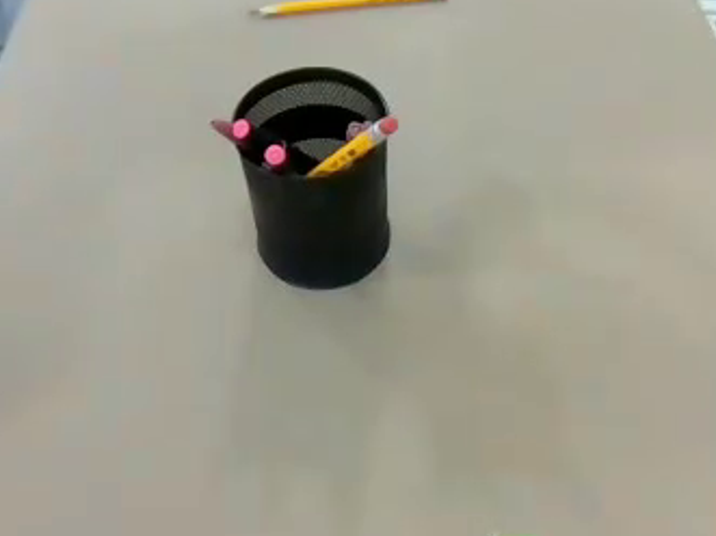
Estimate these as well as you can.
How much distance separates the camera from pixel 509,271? 46.9 cm
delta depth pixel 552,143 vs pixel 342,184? 12.9 cm
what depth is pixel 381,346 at 44.3 cm
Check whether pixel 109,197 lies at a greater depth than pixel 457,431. Yes
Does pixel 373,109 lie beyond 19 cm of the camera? Yes
